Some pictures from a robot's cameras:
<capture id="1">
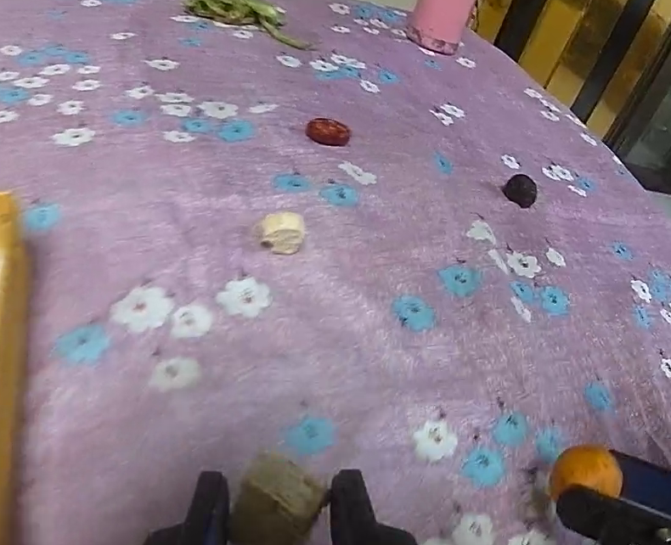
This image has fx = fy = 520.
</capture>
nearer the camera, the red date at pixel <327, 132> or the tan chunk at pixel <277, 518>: The tan chunk.
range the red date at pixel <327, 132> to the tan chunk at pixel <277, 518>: 28 cm.
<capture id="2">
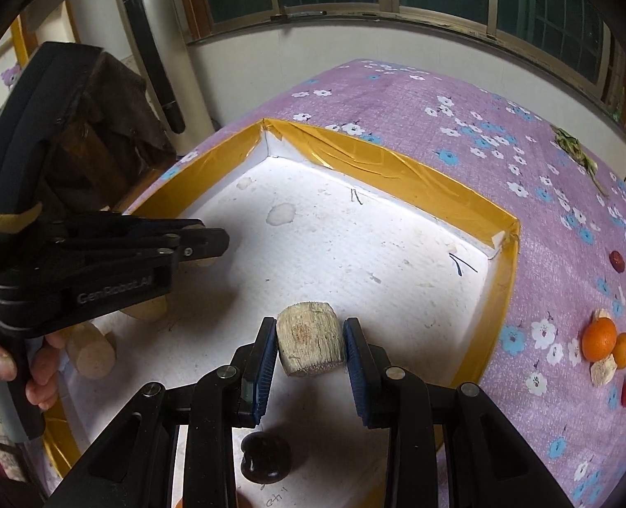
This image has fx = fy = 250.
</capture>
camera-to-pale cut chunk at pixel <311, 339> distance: 9 cm.
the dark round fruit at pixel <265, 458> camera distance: 8 cm.
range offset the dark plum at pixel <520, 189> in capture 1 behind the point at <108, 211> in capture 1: 12 cm.
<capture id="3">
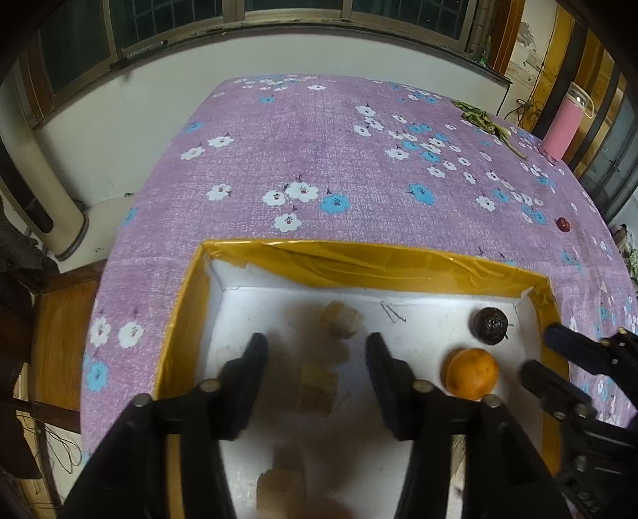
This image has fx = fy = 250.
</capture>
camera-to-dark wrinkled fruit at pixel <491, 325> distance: 12 cm.
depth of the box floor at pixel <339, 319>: 12 cm.
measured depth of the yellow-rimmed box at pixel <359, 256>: 12 cm.
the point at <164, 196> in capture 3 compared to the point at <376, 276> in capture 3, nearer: The point at <376, 276> in capture 3.
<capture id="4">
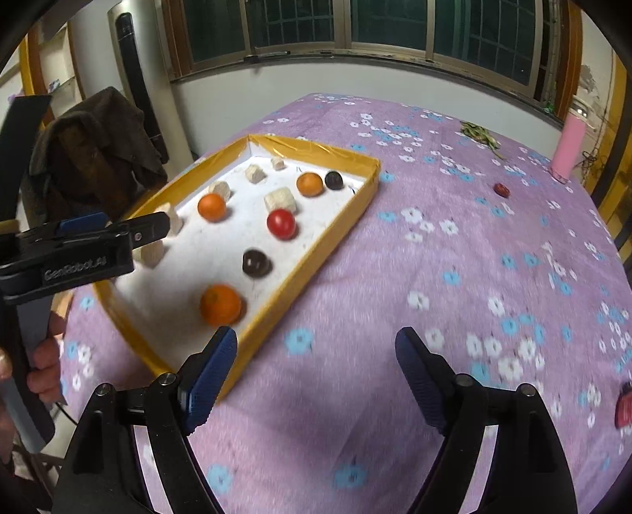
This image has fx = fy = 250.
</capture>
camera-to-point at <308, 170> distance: 33 cm.
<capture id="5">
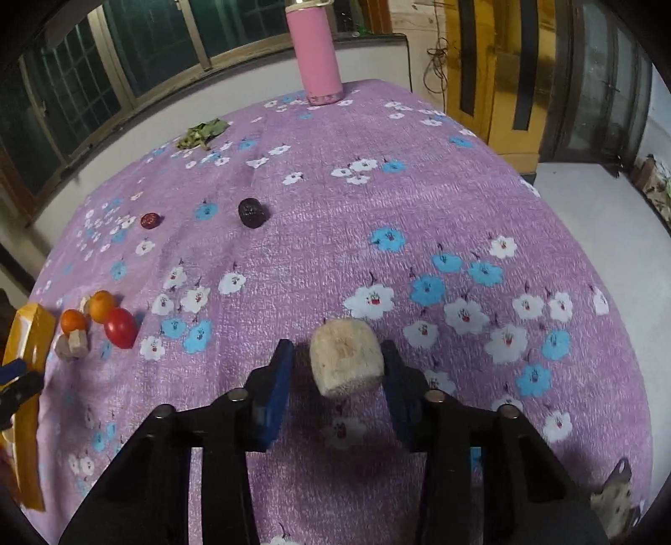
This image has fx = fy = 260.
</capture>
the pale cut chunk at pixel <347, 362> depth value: 9 cm.
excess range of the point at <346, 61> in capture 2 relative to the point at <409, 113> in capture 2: 69 cm.
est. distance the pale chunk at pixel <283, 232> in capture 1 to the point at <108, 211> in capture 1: 9 cm.
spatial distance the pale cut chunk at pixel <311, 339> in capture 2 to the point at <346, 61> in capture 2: 131 cm.
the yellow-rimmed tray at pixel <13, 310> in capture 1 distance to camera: 17 cm.
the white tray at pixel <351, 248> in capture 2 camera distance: 16 cm.
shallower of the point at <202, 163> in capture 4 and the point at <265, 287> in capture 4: The point at <265, 287> in capture 4.
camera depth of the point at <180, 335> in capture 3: 9 cm.
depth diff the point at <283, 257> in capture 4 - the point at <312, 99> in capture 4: -35 cm.
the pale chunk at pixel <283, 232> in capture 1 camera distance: 25 cm.
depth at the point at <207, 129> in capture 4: 163 cm.
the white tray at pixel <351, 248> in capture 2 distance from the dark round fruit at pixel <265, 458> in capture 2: 13 cm.
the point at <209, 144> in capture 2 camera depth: 25 cm.
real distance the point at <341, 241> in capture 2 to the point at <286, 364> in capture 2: 9 cm.
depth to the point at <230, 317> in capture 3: 13 cm.
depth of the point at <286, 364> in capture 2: 10 cm.
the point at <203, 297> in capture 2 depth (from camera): 15 cm.
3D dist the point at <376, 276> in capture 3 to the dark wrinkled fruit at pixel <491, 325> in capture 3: 8 cm.
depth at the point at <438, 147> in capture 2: 23 cm.
